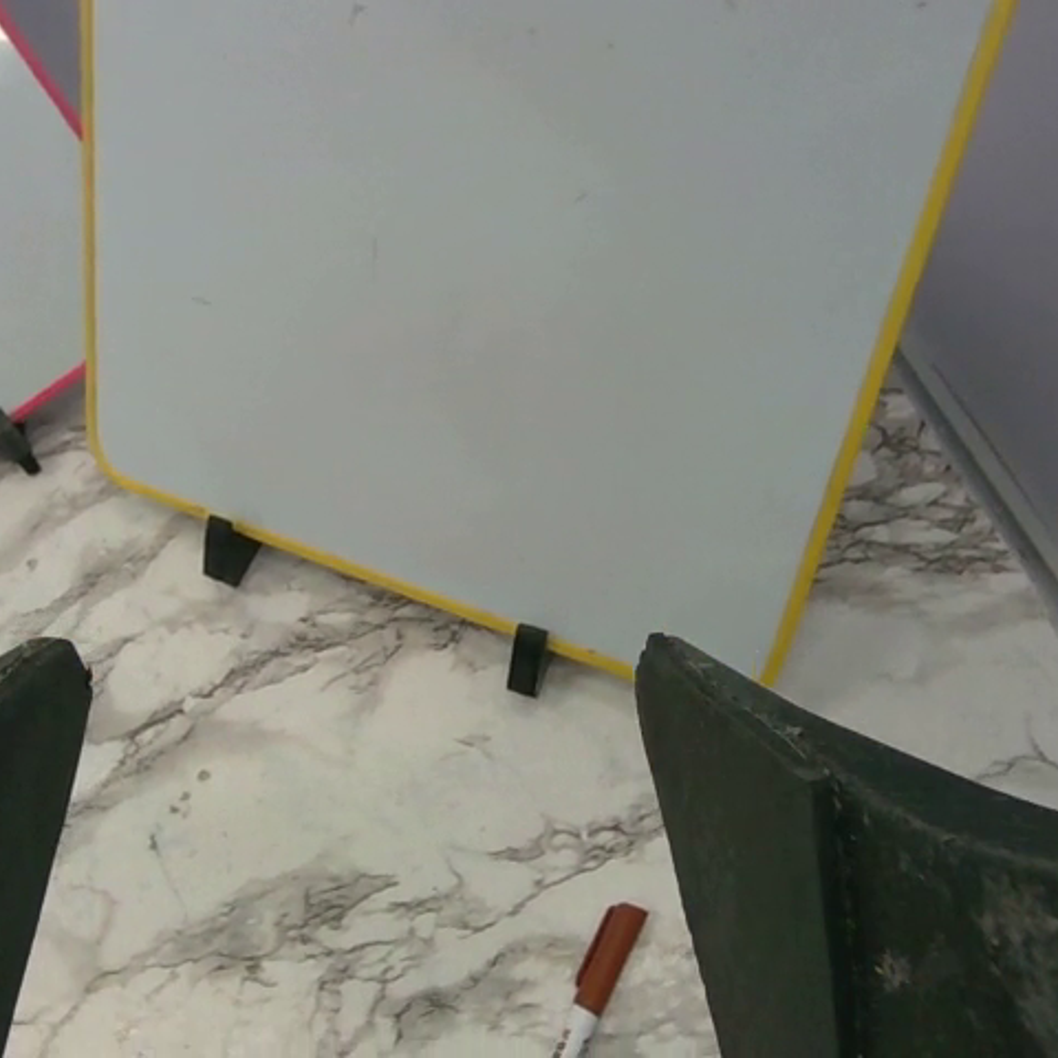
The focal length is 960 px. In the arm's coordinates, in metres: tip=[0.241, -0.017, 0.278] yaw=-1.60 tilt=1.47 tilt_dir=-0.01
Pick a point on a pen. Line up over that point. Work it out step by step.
Pen: at (622, 920)
Spot straight below the gripper: (519, 967)
Error right in the picture ≈ 0.041 m
Error up in the picture ≈ 0.014 m
Picture right, in the arm's axes = (cos(yaw), sin(yaw)) = (cos(-1.60), sin(-1.60)) = (-0.029, -1.000)
Picture up, in the arm's axes = (-sin(yaw), cos(yaw)) = (1.000, -0.029)
Move = error right × picture right + error up × picture up = 0.041 × (-0.029, -1.000) + 0.014 × (1.000, -0.029) = (0.013, -0.041) m
Goal = tip + move = (0.241, -0.017) + (0.013, -0.041) = (0.254, -0.058) m
Length of the move = √(0.013² + (-0.041)²) = 0.043 m
Already lined up (within 0.02 m)? 0.043 ≥ 0.02, so no
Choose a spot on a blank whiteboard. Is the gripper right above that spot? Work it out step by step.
Blank whiteboard: at (512, 236)
Spot straight below the gripper: (519, 967)
Error right in the picture ≈ 0.030 m
Error up in the picture ≈ 0.220 m
Picture right, in the arm's axes = (cos(yaw), sin(yaw)) = (cos(-1.60), sin(-1.60)) = (-0.029, -1.000)
Picture up, in the arm's axes = (-sin(yaw), cos(yaw)) = (1.000, -0.029)
Move = error right × picture right + error up × picture up = 0.030 × (-0.029, -1.000) + 0.220 × (1.000, -0.029) = (0.219, -0.036) m
Goal = tip + move = (0.241, -0.017) + (0.219, -0.036) = (0.460, -0.053) m
Length of the move = √(0.219² + (-0.036)²) = 0.222 m
Lined up (within 0.02 m)? 0.222 ≥ 0.02, so no
